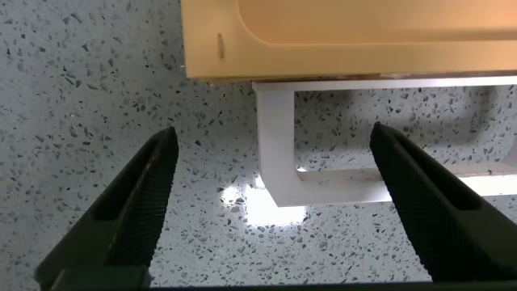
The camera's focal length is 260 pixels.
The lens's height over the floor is 15cm.
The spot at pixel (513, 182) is 4cm above the floor.
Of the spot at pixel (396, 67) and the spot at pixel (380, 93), the spot at pixel (396, 67) is higher.
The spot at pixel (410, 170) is 7cm above the floor.
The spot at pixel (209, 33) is 8cm above the floor.
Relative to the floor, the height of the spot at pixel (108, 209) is 8cm.
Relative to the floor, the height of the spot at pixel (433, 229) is 8cm.
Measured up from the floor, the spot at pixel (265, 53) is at 8cm.
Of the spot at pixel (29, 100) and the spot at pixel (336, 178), the spot at pixel (29, 100) is lower.
